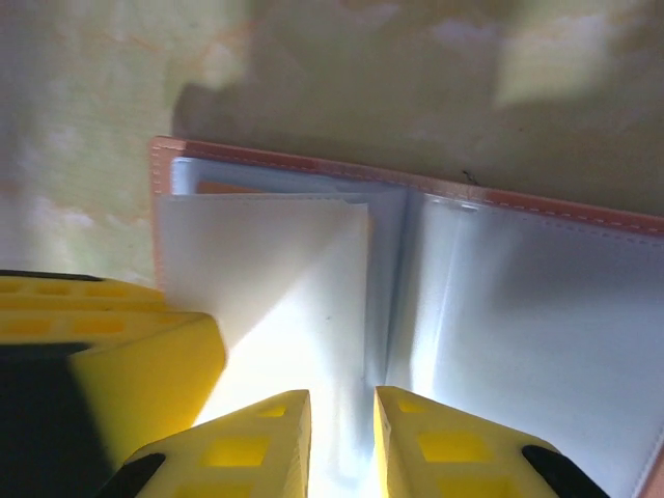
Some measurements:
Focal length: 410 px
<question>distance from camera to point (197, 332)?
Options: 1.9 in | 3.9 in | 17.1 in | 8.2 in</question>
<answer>3.9 in</answer>
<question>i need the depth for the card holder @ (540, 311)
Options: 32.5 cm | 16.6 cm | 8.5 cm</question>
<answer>8.5 cm</answer>
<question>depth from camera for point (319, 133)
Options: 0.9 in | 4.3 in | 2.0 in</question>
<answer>4.3 in</answer>
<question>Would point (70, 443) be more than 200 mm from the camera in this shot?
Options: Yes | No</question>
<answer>No</answer>
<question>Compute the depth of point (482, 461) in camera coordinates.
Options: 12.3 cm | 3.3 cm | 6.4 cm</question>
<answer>6.4 cm</answer>
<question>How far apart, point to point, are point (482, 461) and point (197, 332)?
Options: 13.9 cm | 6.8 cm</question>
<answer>6.8 cm</answer>
